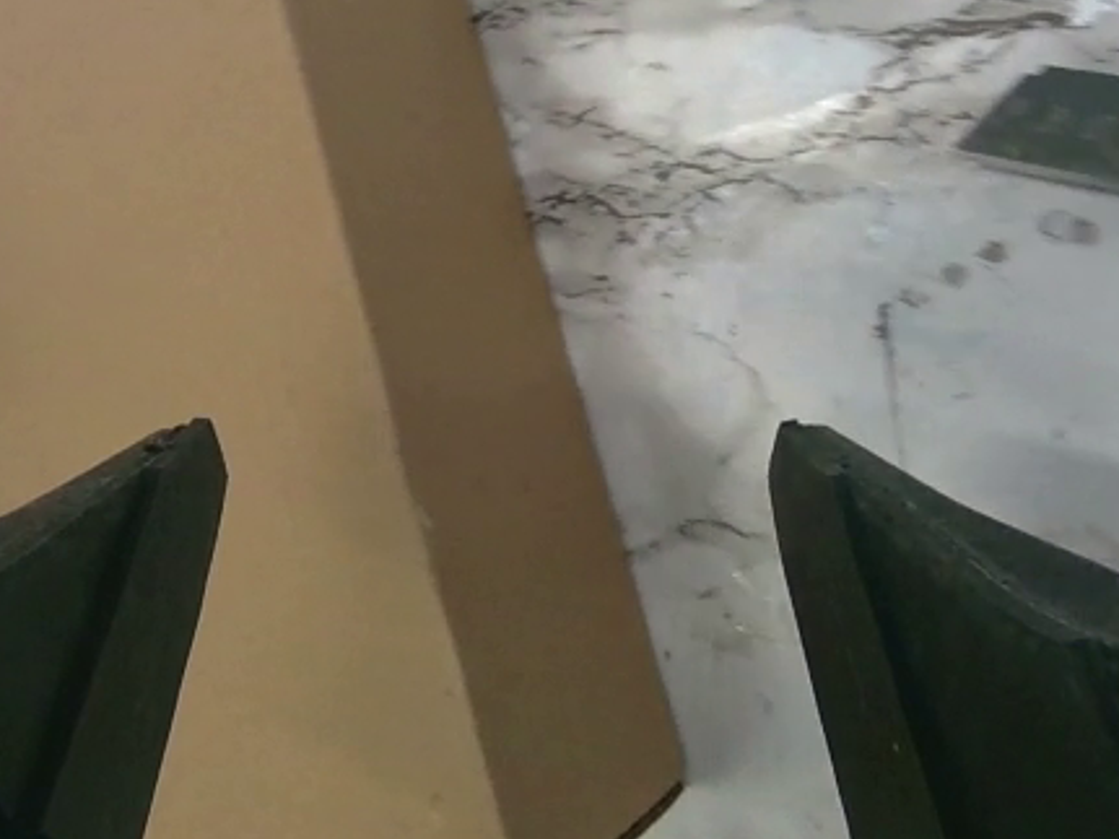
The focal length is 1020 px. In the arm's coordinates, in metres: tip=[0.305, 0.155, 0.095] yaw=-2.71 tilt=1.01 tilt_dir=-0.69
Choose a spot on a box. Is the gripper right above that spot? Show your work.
Box: at (188, 146)
Spot straight below the gripper: (726, 403)
Offset right in the picture: about -0.091 m
Offset up in the picture: about 0.056 m
Picture right, in the arm's axes = (cos(yaw), sin(yaw)) = (cos(-2.71), sin(-2.71)) = (-0.908, -0.418)
Picture up, in the arm's axes = (-sin(yaw), cos(yaw)) = (0.418, -0.908)
Move = offset right * picture right + offset up * picture up = -0.091 * (-0.908, -0.418) + 0.056 * (0.418, -0.908) = (0.106, -0.013) m
Goal = tip + move = (0.305, 0.155) + (0.106, -0.013) = (0.411, 0.142) m
Length of the move = sqrt(0.106^2 + (-0.013)^2) = 0.107 m
Lined up (within 0.02 m)? 0.107 >= 0.02, so no
